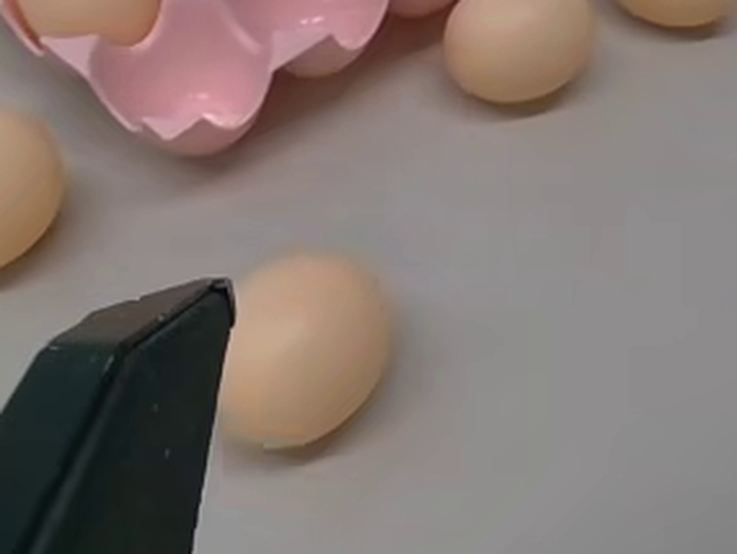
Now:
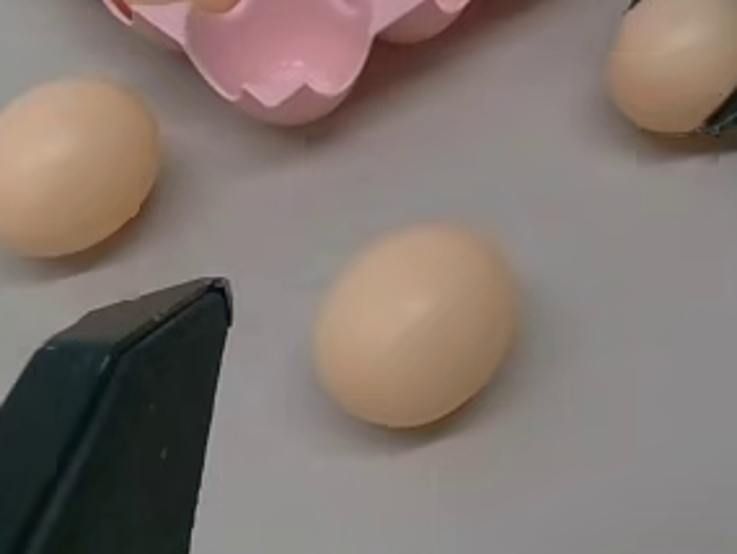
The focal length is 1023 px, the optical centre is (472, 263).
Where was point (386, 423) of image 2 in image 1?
[264, 443]
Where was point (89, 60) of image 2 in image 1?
[4, 88]
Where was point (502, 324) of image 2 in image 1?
[376, 352]
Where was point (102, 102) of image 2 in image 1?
[3, 132]
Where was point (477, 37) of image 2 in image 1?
[376, 73]
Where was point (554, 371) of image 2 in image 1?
[430, 397]
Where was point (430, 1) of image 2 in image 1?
[330, 38]
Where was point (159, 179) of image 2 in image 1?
[63, 206]
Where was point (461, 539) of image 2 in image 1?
out of view
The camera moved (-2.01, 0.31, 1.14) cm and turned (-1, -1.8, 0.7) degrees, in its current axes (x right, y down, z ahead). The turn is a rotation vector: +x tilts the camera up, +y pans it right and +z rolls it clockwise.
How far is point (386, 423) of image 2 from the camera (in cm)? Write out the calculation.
In image 1: (264, 443)
Lens distortion: small
Corrected for the turn = (264, 443) rotated by (1, 1.8, -0.7) degrees = (300, 426)
Shift in x = 300 - 386 = -86 px
Pixels from centre = 300 - 472 = -172 px
Depth = (focal length × move right - pixels from centre × move ahead) / shift = (1023 × (-2.01) - (-172) × 1.14) / (-86) = (-2056.23 - (-196.08)) / (-86) = -1860.15 / (-86) = 21.6 cm
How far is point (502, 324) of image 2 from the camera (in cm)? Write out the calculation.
In image 1: (376, 352)
Lens distortion: small
Corrected for the turn = (376, 352) rotated by (1, 1.8, -0.7) degrees = (409, 335)
Shift in x = 409 - 502 = -93 px
Pixels from centre = 409 - 472 = -63 px
Depth = (focal length × move right - pixels from centre × move ahead) / shift = (1023 × (-2.01) - (-63) × 1.14) / (-93) = (-2056.23 - (-71.82)) / (-93) = -1984.41 / (-93) = 21.3 cm
